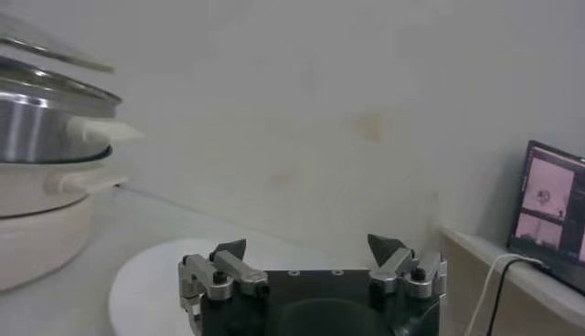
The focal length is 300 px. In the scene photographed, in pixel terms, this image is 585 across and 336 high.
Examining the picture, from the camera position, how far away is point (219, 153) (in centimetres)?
67.8

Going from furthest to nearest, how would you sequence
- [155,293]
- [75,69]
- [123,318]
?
[75,69] → [155,293] → [123,318]

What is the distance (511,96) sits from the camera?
68.3 centimetres

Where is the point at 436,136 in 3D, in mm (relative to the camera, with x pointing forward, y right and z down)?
(691, 326, -85)

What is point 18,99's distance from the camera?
0.260 meters

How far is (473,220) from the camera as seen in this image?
73.2 cm

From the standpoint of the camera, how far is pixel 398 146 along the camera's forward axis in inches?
27.20

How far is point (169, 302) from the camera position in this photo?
374 mm

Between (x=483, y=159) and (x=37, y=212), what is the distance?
817 millimetres

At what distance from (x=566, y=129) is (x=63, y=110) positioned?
0.962 m

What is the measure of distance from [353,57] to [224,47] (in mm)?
280

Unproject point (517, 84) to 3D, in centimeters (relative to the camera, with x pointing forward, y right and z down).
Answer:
(67.9, 50.8, -20.3)

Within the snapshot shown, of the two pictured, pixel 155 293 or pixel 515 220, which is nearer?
pixel 155 293

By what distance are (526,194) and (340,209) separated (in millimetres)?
412

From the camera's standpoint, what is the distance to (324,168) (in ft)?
2.271

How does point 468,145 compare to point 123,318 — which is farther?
point 468,145

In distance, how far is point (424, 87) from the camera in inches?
26.41

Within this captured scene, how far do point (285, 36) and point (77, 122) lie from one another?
0.465 m

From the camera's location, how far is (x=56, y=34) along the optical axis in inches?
25.60

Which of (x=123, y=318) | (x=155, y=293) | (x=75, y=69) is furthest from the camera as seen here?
(x=75, y=69)

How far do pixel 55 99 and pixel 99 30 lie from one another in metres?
0.485

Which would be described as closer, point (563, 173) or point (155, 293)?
point (155, 293)

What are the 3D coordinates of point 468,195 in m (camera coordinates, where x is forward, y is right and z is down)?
(0.720, 0.418, 0.054)
